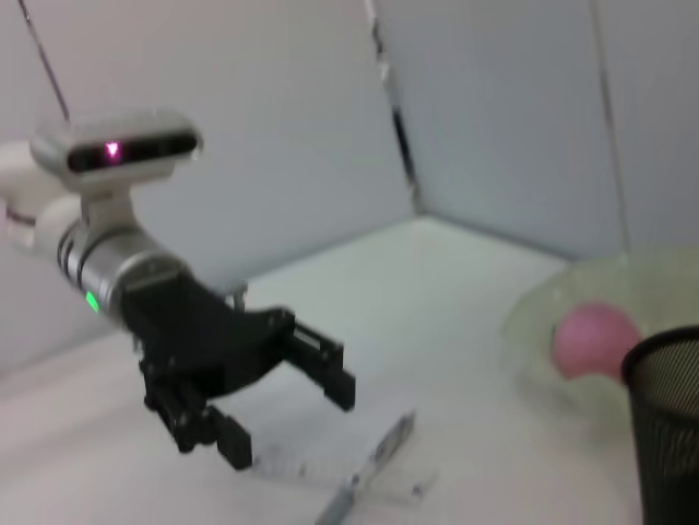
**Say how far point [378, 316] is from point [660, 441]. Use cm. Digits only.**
40.6

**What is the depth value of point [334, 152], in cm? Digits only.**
92.0

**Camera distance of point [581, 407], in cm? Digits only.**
46.9

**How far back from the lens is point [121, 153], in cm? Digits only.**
38.1

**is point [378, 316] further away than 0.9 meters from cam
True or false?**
False

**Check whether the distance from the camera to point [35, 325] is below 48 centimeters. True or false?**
False

